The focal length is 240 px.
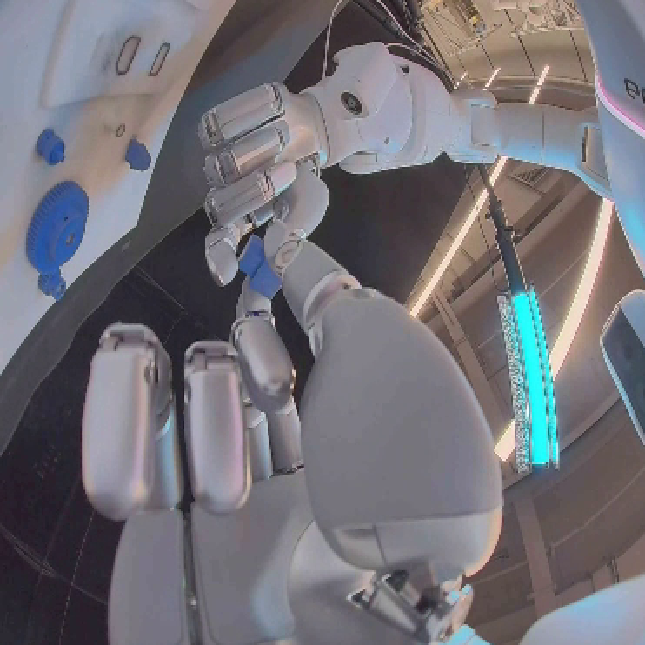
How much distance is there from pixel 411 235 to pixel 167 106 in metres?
1.271

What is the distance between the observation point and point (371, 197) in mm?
1111

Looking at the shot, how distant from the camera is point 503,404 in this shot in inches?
84.43

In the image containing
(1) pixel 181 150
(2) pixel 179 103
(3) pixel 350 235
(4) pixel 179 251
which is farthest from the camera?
(3) pixel 350 235

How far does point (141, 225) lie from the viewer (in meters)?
0.282

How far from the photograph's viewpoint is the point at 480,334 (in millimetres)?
2413

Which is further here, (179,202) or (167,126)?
(179,202)

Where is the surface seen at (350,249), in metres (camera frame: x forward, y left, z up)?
(1.147, -0.140, 0.292)

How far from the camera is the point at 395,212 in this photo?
1.175m

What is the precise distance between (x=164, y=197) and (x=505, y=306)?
797 mm

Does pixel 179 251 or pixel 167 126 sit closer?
pixel 167 126

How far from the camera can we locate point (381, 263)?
1.222 metres

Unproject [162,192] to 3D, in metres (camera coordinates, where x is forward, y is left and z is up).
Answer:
(0.293, 0.247, 0.166)

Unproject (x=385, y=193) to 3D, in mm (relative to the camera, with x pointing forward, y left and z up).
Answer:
(1130, -328, 536)

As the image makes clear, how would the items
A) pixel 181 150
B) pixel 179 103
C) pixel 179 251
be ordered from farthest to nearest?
pixel 179 251 → pixel 181 150 → pixel 179 103

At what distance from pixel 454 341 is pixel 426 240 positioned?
1387 millimetres

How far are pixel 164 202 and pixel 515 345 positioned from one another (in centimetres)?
82.2

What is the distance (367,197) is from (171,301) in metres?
0.967

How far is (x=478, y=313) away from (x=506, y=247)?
240.2cm

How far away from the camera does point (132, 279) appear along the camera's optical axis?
2.152ft

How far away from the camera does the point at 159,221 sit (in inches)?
13.62

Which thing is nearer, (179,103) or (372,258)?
(179,103)

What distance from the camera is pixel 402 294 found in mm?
1300
